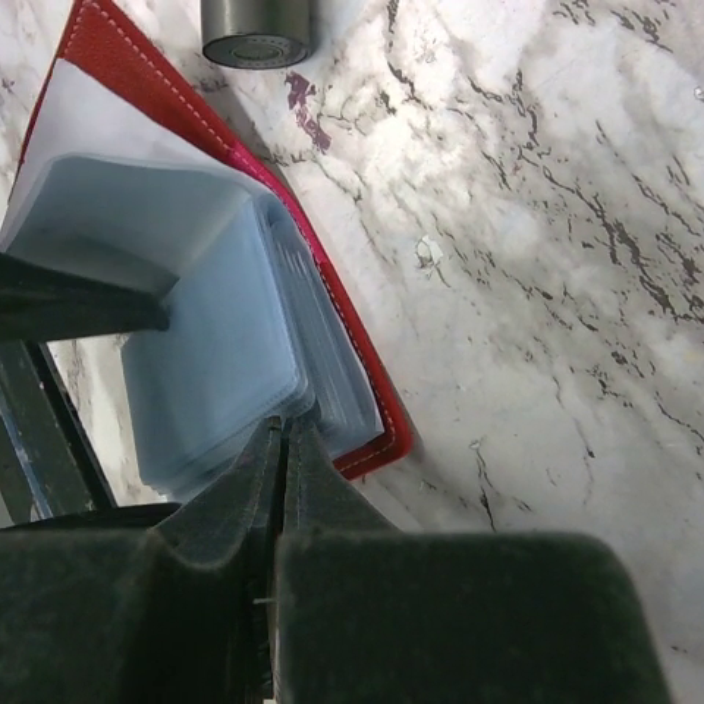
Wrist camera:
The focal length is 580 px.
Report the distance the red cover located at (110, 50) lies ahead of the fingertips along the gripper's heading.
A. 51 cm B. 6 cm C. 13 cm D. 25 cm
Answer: C.
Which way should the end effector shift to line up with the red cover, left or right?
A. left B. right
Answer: A.
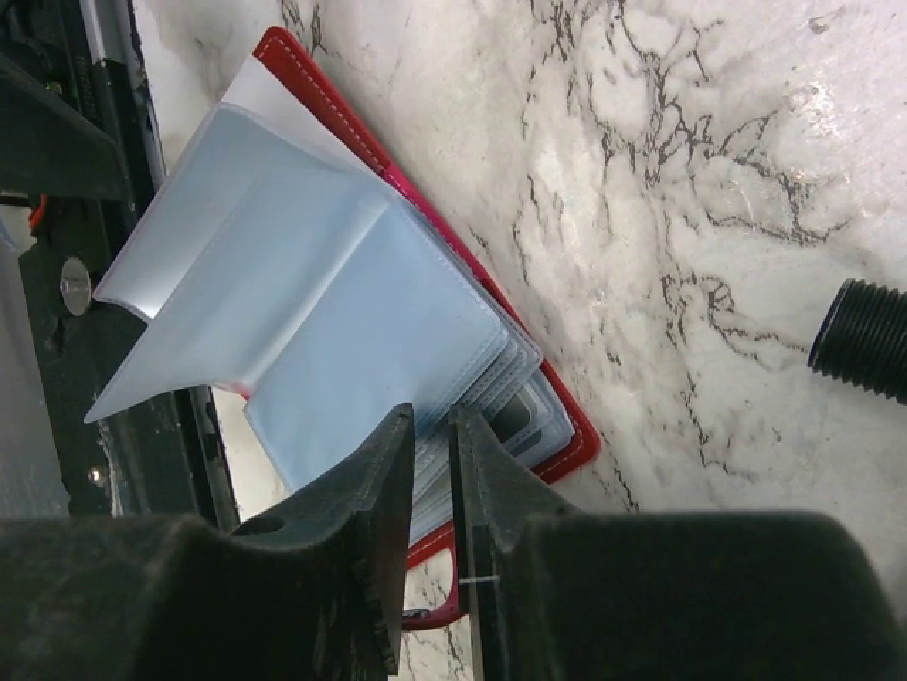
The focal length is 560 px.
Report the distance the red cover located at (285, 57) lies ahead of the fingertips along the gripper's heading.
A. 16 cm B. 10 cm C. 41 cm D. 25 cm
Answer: B.
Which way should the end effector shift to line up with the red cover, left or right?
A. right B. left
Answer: B.
